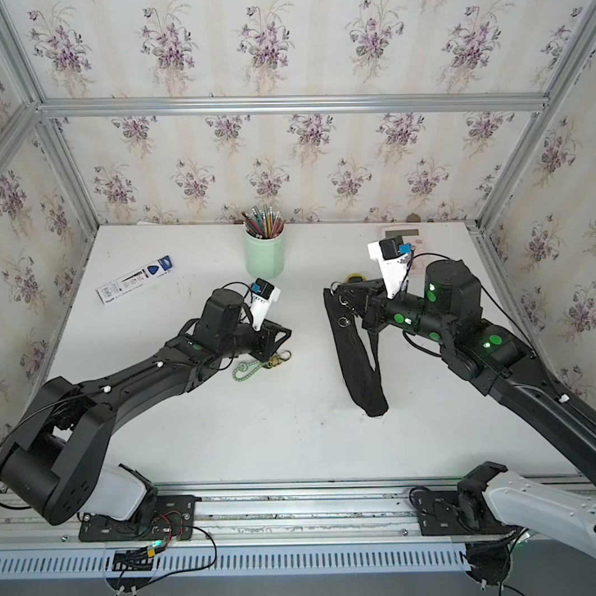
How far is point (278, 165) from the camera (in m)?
1.137
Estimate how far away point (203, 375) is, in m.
0.643
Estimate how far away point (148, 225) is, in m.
1.255
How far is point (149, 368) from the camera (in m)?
0.561
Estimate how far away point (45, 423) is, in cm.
44.5
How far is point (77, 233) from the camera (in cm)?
120.5
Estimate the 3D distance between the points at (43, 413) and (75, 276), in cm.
81.0
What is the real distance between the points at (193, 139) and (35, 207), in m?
0.420
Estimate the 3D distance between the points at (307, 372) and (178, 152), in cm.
65.5
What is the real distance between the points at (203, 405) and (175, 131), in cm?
67.6
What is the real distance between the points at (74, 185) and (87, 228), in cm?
15.7
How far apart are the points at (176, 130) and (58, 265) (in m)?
0.481
